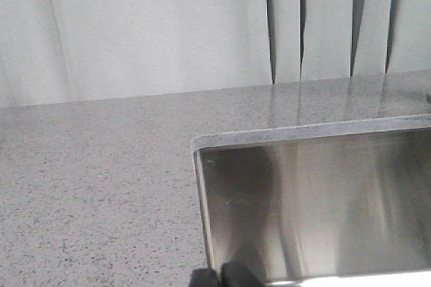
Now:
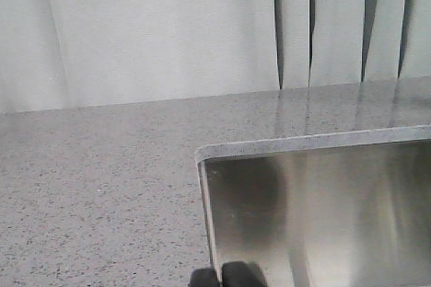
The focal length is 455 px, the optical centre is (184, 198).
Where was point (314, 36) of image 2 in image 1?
[305, 33]
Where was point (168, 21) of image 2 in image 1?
[166, 18]
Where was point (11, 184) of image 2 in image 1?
[17, 171]
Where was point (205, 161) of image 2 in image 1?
[201, 150]
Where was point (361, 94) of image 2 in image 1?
[350, 87]
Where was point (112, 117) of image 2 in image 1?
[112, 110]
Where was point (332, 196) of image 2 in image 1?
[321, 184]
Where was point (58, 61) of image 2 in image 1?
[60, 56]
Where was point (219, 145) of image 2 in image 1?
[214, 135]
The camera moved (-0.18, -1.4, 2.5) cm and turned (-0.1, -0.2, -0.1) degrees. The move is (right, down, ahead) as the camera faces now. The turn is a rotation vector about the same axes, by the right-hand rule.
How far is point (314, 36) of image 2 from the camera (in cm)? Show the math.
Match in image 1: (305, 33)
Lens distortion: small
Without the rotation = (305, 33) rotated by (0.1, 0.2, 0.1) degrees = (307, 32)
Parallax in x = 307 - 314 = -7 px, too small to triangulate
Depth by eye ~ 56.9 cm
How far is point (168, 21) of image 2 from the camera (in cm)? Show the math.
Match in image 1: (166, 18)
Lens distortion: small
Without the rotation = (166, 18) rotated by (0.1, 0.2, 0.1) degrees = (168, 17)
Parallax in y = 17 - 21 = -4 px, too small to triangulate
Depth by eye ~ 55.4 cm
